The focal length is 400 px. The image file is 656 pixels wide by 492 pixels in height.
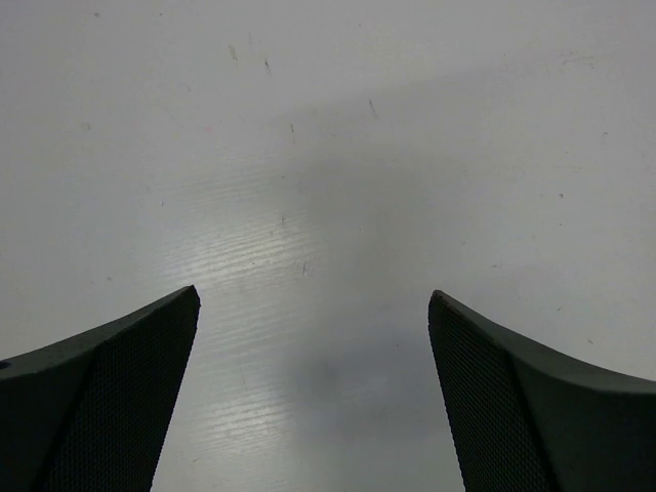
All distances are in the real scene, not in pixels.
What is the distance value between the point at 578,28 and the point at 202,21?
0.298 m

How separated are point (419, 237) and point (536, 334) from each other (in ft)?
0.367

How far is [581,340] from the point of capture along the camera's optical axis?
0.965ft

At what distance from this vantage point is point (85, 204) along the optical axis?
0.953ft

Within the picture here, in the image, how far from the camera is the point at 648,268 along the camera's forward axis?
0.301 metres

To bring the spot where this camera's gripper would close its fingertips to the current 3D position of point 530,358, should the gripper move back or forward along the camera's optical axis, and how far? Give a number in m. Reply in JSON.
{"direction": "back", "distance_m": 0.065}

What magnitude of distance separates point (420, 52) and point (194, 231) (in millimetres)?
221

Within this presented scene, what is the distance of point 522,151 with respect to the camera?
306mm

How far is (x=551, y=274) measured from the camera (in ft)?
0.978

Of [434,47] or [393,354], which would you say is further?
[434,47]

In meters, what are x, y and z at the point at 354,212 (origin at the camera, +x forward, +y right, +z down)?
(0.297, 0.020, -0.027)

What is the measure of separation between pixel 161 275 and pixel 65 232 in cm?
7.7

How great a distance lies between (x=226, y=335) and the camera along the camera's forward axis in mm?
286

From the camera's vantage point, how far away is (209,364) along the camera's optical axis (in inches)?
11.16

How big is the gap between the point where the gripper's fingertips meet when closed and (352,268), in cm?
14.6

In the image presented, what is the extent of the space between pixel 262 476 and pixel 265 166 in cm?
22.1

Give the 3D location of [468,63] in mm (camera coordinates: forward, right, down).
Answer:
(312, 112, -145)

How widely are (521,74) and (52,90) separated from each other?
1.178 feet

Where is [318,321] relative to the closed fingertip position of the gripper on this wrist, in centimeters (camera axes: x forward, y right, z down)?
(14.0, 0.0, 3.5)

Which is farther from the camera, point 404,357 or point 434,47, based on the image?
point 434,47

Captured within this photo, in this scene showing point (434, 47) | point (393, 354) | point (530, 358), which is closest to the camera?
point (530, 358)

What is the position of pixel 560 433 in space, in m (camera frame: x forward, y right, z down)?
(0.064, 0.038, 0.030)

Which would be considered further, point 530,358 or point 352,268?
point 352,268

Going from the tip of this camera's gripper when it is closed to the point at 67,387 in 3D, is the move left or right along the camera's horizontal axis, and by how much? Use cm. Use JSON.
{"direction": "left", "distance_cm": 4.4}

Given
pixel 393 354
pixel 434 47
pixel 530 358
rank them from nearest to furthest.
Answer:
pixel 530 358 → pixel 393 354 → pixel 434 47

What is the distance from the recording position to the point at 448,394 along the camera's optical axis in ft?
0.401

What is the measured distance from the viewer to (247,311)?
28.8cm
